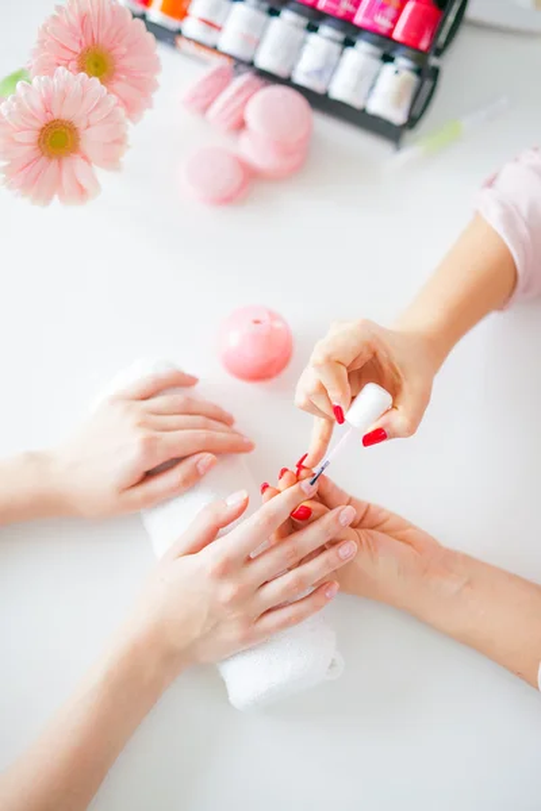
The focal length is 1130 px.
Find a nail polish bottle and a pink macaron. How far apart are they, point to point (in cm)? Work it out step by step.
Nail polish bottle: pixel (357, 70), depth ≈ 92.3 cm
Pink macaron: pixel (280, 116), depth ≈ 92.1 cm
Difference in the image plane ≈ 7.3 cm
Depth difference = 92.3 − 92.1 = 0.2 cm
Straight-line distance = √(difference in the image plane² + depth difference²) = √(7.3² + 0.2²) = 7.3 cm
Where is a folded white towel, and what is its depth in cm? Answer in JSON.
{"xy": [287, 646], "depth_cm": 78.3}
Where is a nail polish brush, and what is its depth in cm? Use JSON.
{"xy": [359, 421], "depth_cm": 74.8}
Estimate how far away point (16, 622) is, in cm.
82.8
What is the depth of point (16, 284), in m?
0.917
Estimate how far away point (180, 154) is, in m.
0.961
